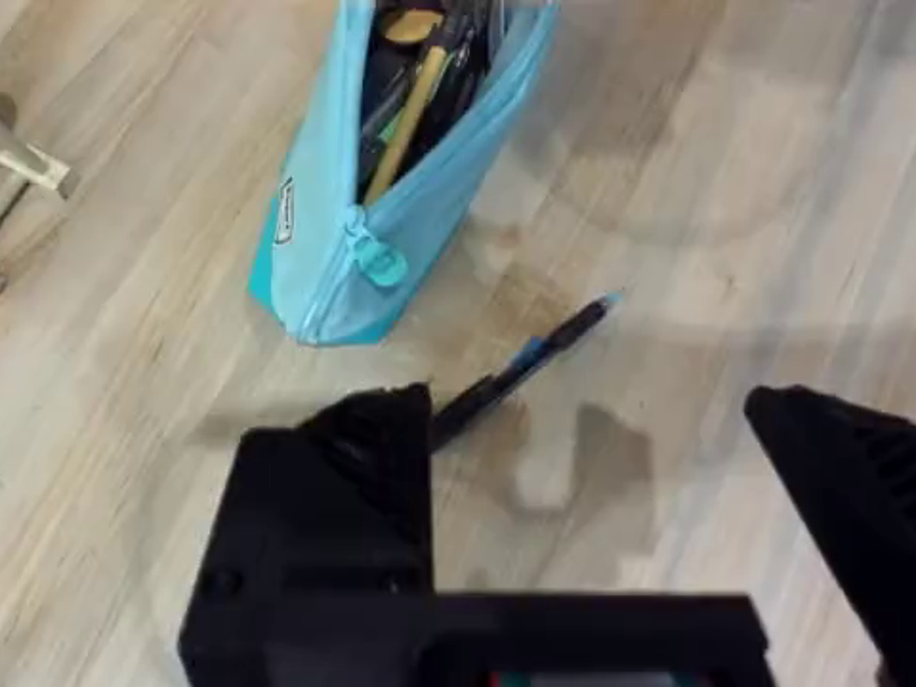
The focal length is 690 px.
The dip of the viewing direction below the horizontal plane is 77°.
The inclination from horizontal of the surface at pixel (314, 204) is 64°.
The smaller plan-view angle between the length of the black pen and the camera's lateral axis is 38°.
